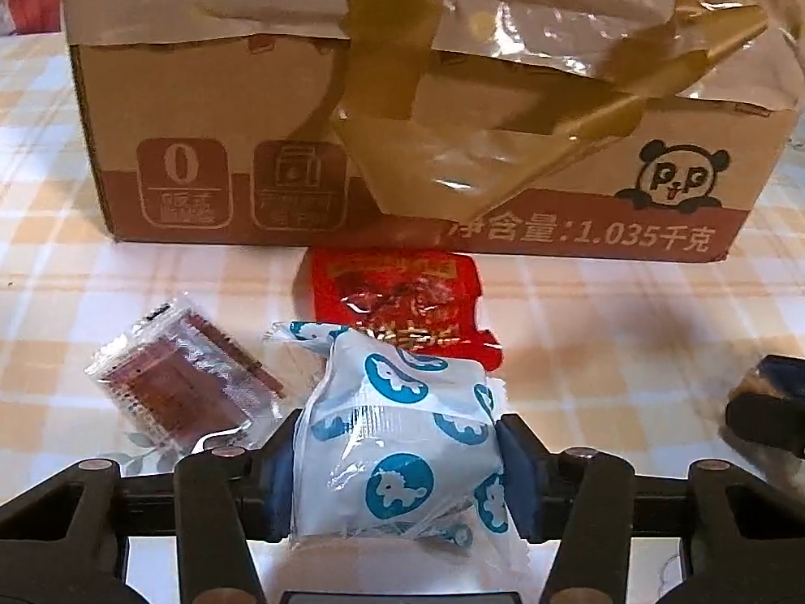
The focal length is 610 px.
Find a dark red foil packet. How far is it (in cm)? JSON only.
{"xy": [181, 373], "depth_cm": 19.8}
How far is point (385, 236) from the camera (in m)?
0.249
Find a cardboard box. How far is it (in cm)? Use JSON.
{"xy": [432, 0], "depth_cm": 17.5}
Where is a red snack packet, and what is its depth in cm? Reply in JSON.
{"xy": [404, 300], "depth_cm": 22.5}
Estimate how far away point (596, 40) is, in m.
0.185
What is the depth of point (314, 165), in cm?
22.1
